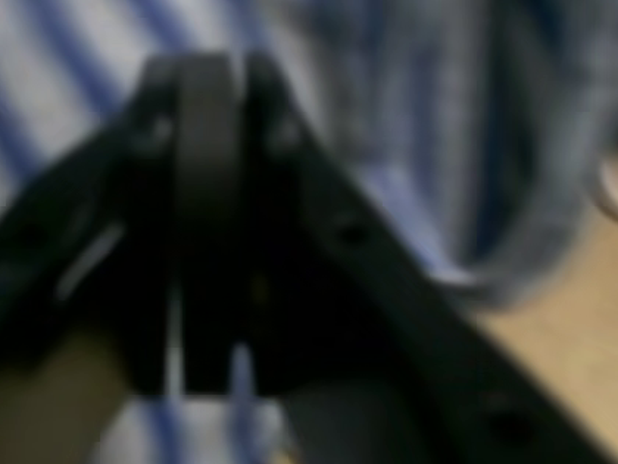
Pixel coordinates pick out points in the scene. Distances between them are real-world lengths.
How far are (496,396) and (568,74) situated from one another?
0.371ft

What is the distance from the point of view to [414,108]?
176mm

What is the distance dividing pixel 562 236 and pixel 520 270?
0.011 metres

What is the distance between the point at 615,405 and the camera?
115.9cm

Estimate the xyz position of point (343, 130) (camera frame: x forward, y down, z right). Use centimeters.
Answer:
(18.0, -2.3, 0.7)

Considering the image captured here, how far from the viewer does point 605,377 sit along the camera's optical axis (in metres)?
1.156

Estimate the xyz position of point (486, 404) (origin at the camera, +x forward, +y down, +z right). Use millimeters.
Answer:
(67, 14, 14)

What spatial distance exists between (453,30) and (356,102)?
0.026 metres

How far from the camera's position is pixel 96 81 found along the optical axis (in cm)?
16.9

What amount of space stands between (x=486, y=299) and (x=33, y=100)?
0.339ft

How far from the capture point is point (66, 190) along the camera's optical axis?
87 millimetres

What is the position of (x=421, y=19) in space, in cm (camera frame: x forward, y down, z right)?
(17.2, -4.5, 2.3)

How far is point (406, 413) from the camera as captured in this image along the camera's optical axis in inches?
2.81

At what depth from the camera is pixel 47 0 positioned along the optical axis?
0.167m

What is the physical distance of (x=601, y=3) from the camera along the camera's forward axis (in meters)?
0.161

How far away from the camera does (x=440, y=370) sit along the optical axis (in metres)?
0.069

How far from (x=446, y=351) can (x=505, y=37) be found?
4.68 inches
